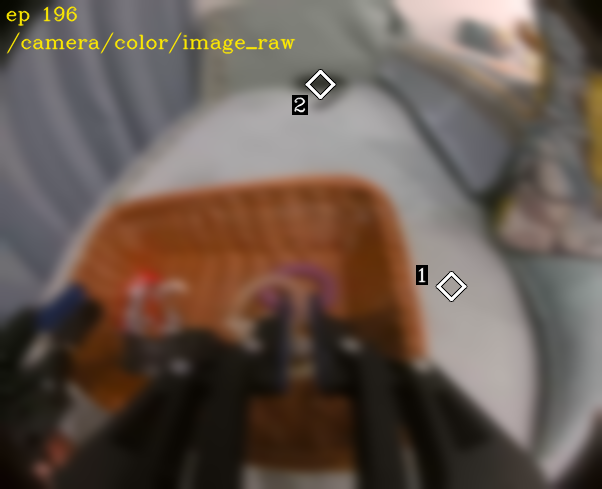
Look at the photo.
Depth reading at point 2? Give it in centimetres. 64.4 centimeters
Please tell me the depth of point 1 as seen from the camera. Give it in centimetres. 18.5 centimeters
